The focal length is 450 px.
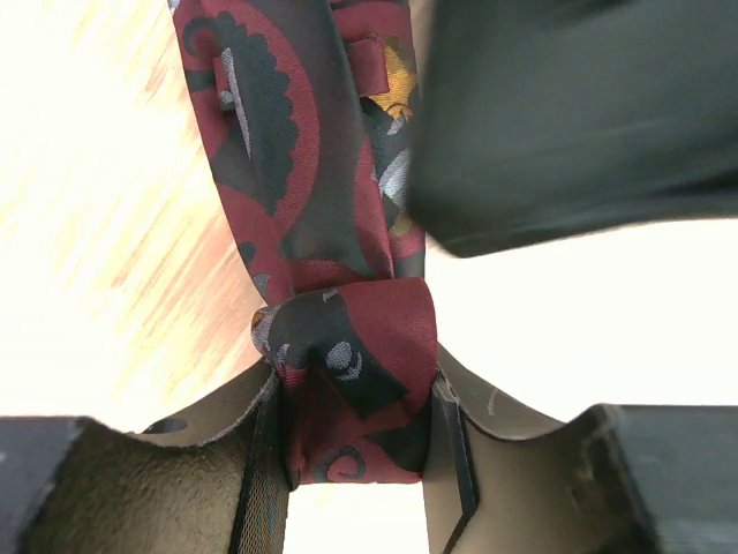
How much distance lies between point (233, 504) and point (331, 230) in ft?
0.261

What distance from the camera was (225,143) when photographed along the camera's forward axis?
13.2 cm

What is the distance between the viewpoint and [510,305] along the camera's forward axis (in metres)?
0.151

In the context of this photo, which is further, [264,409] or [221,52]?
[221,52]

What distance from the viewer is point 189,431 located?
0.229ft

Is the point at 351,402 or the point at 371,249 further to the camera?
the point at 371,249

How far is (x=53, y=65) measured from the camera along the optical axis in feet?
0.427

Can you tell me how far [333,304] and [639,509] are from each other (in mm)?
85

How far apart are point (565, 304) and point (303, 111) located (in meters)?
0.103

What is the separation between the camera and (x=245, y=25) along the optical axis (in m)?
0.116

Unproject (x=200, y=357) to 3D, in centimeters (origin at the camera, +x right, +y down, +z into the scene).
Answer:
(-5.8, 2.6, 15.3)

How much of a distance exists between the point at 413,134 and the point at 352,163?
2.3cm

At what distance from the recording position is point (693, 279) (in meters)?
0.149

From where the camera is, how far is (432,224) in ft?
0.465

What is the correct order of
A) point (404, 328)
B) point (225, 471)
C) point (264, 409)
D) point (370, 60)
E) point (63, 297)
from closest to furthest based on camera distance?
point (225, 471) < point (264, 409) < point (404, 328) < point (370, 60) < point (63, 297)

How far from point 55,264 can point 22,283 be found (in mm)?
13

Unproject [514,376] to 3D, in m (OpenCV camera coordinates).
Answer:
(0.050, 0.034, 0.157)

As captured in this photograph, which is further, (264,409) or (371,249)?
(371,249)

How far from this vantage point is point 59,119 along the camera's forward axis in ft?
0.439

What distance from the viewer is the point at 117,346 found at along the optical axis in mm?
152

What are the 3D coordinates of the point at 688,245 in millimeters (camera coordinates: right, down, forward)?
(104, -11, 146)

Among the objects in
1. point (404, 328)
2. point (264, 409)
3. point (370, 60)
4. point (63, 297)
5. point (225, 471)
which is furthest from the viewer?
point (63, 297)

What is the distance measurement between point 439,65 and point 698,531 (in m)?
0.129
